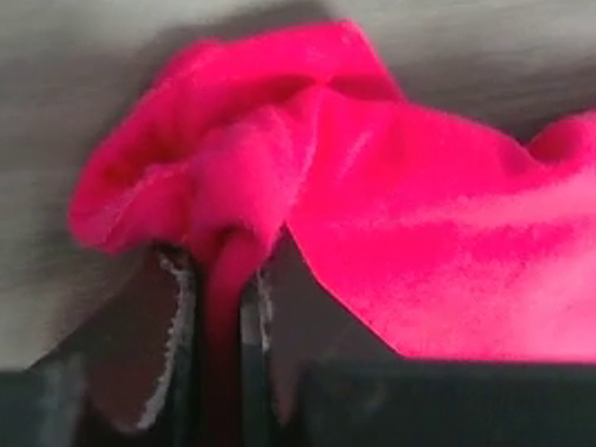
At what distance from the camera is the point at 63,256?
145mm

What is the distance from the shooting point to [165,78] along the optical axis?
13.5 centimetres

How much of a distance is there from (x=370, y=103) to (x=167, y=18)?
39 mm

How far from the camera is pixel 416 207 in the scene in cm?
16.6

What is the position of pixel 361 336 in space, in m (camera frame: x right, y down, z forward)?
(0.006, 0.011, 0.092)

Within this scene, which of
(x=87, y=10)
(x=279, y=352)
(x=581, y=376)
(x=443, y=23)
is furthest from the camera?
(x=443, y=23)

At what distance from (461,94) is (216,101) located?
0.065 meters

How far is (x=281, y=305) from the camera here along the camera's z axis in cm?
9.9

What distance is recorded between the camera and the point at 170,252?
4.68 inches

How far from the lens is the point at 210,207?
0.404ft

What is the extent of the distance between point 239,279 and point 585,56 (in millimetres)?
124

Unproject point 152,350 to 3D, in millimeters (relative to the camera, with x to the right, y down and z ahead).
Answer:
(-14, 12, 86)

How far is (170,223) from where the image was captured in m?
0.130

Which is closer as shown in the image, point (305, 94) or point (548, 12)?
point (305, 94)

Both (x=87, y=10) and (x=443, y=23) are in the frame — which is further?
(x=443, y=23)

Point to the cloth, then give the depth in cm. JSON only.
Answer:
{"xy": [468, 223], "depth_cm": 17.6}

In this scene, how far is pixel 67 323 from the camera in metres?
0.152

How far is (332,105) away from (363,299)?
41 mm
